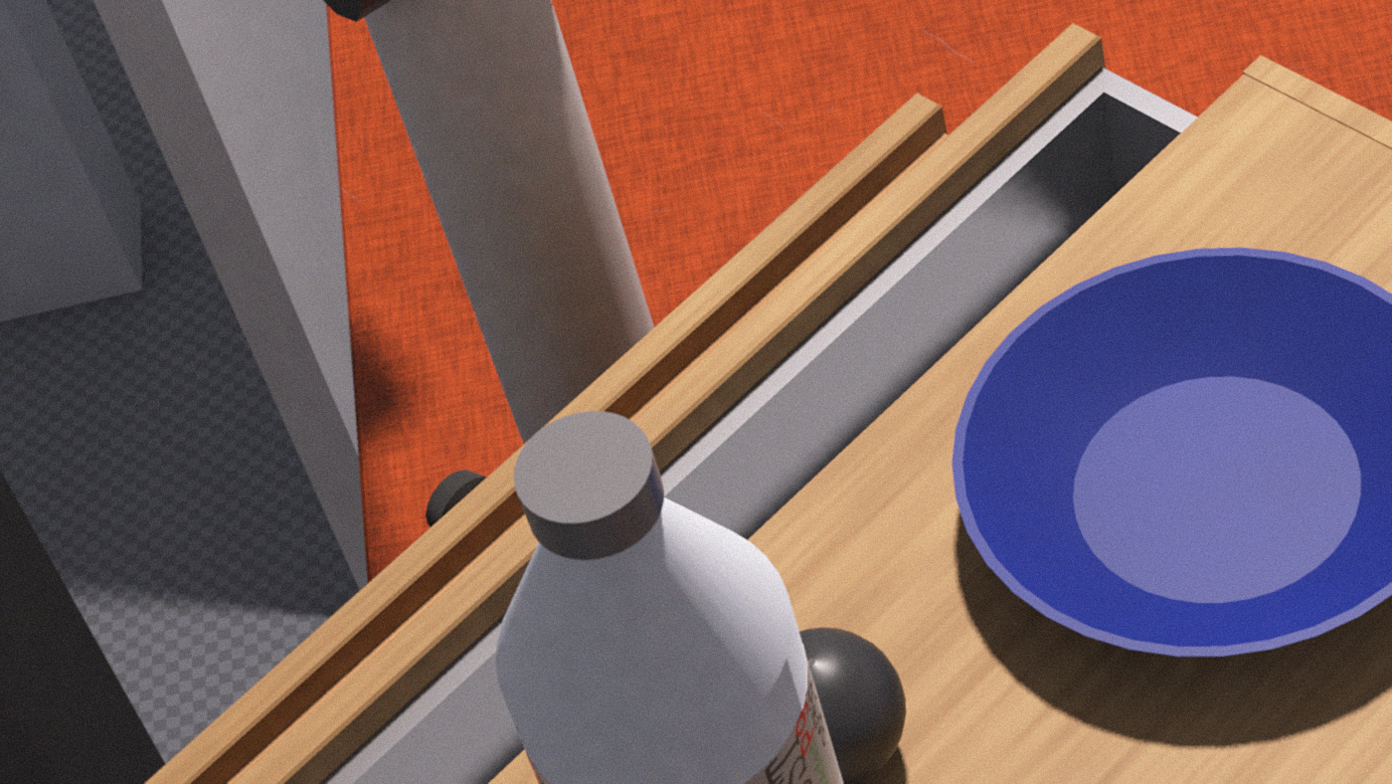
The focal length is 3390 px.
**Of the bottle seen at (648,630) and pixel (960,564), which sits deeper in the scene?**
Pixel (960,564)

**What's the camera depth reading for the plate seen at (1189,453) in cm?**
94 centimetres

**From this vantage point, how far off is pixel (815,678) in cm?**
87 centimetres

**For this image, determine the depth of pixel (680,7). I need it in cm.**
171 centimetres

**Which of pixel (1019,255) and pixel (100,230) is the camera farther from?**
Pixel (100,230)

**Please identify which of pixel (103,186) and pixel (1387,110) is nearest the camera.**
Pixel (1387,110)

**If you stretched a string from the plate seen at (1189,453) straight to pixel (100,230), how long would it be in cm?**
187 centimetres

